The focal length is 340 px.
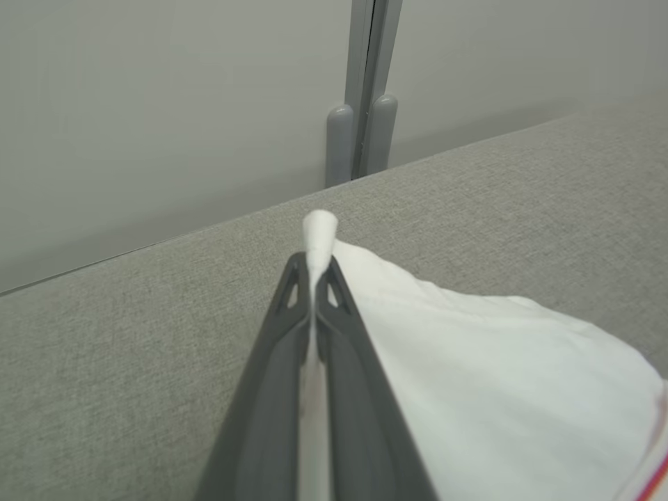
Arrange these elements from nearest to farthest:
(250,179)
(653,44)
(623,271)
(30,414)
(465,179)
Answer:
(30,414) < (623,271) < (465,179) < (250,179) < (653,44)

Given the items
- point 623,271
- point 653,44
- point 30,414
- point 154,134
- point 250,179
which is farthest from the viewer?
point 653,44

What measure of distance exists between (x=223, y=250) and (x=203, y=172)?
0.312m

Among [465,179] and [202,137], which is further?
[202,137]

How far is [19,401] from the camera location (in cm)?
12.3

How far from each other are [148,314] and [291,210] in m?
0.088

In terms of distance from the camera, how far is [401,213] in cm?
18.7

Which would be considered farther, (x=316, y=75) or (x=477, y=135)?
(x=477, y=135)

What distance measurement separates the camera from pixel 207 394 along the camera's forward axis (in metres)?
0.126

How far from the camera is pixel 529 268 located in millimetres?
161

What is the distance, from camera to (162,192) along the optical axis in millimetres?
445

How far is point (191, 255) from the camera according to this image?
17.0cm

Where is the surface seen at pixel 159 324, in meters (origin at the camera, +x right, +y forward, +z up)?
(-0.075, 0.144, -0.032)

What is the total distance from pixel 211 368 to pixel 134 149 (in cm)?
35.2

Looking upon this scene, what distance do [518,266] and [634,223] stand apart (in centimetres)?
7.7

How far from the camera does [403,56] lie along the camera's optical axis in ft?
1.364

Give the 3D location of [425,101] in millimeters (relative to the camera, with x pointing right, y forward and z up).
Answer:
(131, 483, 212)

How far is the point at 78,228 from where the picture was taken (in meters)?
0.443

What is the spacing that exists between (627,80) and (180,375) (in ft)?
2.664

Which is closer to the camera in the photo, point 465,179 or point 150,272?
point 150,272

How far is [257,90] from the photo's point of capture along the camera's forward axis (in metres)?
0.381

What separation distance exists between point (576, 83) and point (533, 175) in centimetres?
49.6

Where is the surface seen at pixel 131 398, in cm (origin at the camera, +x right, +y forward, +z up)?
(-7.6, 12.5, -5.6)
